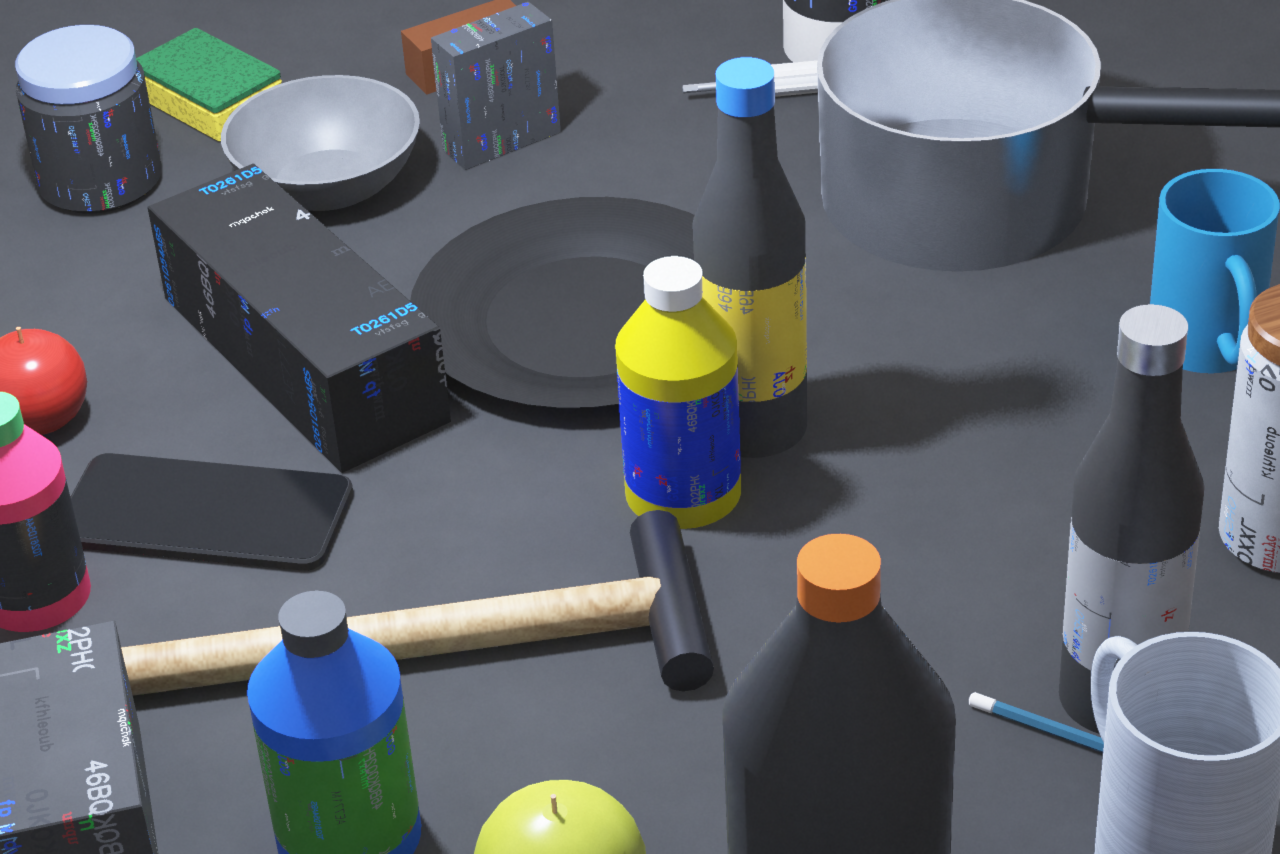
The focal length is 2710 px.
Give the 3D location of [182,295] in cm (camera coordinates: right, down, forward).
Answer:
(-27.3, -7.8, 161.4)

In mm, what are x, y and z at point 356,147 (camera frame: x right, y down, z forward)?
(-184, -181, 1753)

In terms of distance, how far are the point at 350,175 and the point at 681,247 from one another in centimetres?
23.5

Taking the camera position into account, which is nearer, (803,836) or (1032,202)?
(803,836)

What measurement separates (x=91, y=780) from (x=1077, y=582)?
468 mm

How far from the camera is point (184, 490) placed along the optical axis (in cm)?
149.2

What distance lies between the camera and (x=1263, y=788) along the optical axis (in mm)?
1187

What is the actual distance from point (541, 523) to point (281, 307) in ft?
0.64

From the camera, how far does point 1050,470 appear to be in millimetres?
1484

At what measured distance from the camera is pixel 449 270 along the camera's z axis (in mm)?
1630

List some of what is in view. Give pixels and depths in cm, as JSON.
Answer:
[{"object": "phone", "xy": [209, 511], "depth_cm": 147.7}, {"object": "box", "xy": [301, 316], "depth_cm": 150.9}]

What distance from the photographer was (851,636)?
0.98m

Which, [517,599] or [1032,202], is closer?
[517,599]

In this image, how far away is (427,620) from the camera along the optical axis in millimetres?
1378

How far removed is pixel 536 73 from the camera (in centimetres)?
172.9

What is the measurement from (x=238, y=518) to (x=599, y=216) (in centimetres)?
32.9

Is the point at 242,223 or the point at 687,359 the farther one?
the point at 242,223

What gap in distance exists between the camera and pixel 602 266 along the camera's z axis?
164.4 cm
